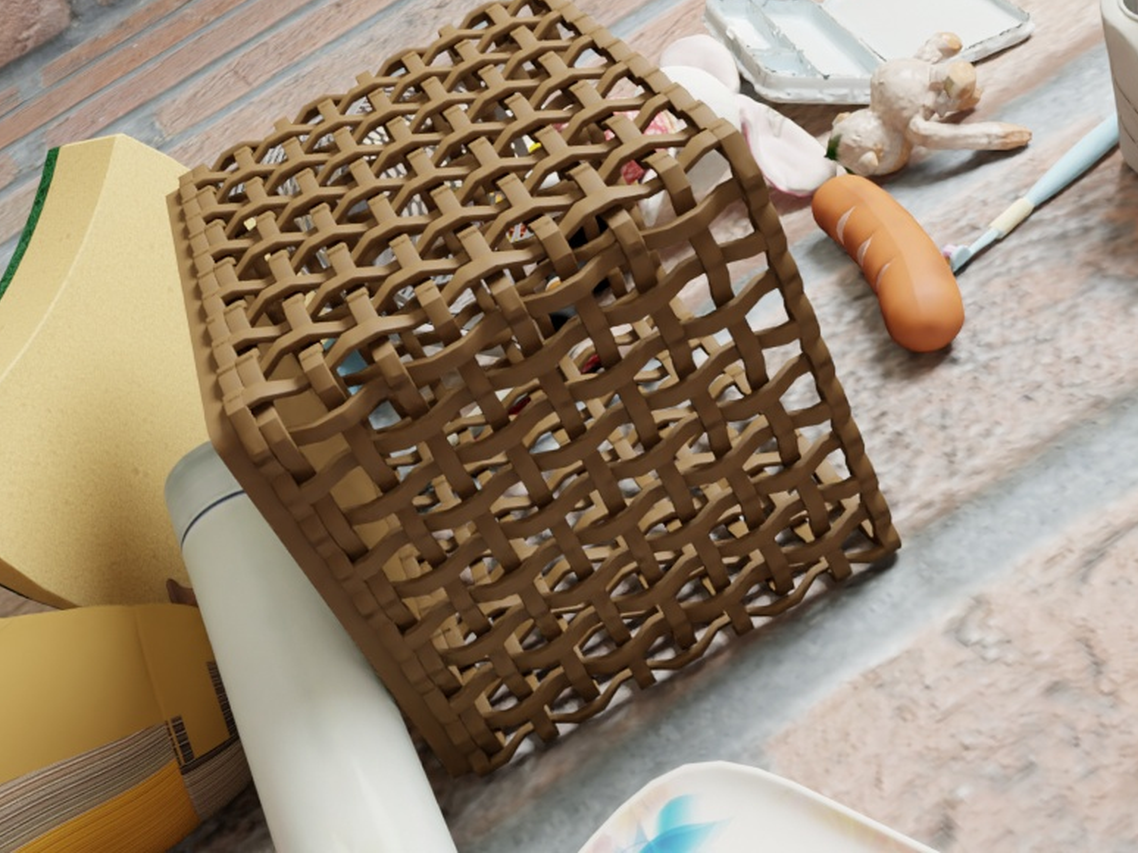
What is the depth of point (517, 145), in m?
0.980
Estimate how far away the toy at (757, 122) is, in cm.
84.4
